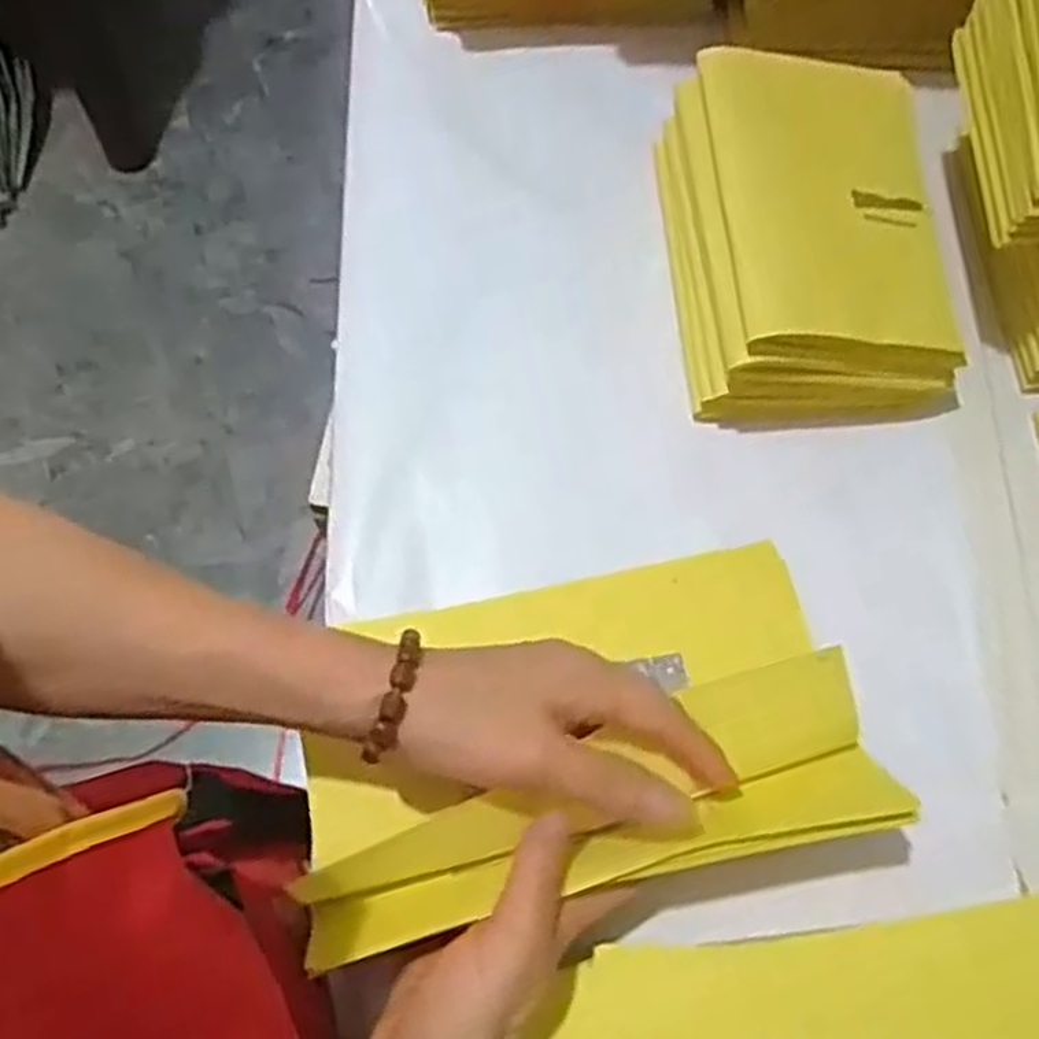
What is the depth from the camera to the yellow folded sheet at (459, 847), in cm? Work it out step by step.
Edges: (306, 960), (920, 804)
Real size parallel to the image plane ≈ 25.5 cm
Size in the image = √((920 - 306)² + (960 - 804)²) = 634 px
Focal length ≈ 1030 px
Depth = focal length × real size / size in the image = 1030 × 25.5 / 634 = 41.4 cm
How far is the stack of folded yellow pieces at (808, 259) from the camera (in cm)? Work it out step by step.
Edges: (794, 56), (794, 424)
Real size parallel to the image plane ≈ 18.0 cm
Size in the image = 424 - 56 = 368 px
Depth = focal length × real size / size in the image = 1030 × 18.0 / 368 = 50.4 cm
